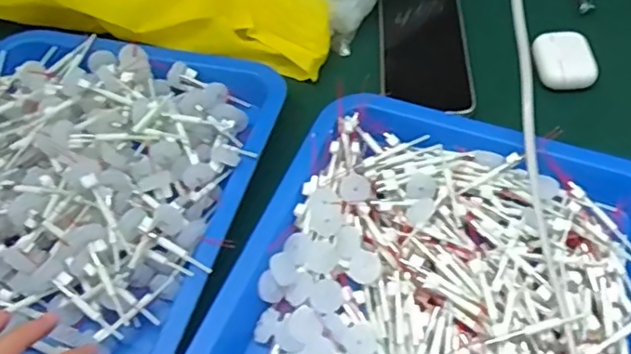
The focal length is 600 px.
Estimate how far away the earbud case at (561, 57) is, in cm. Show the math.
Endpoints: (533, 61), (596, 61)
Actual size ≈ 5.5 cm
Size in the image = 596 - 533 = 63 px
Distance = focal length · actual size / size in the image = 600 · 5.5 / 63 = 52.4 cm
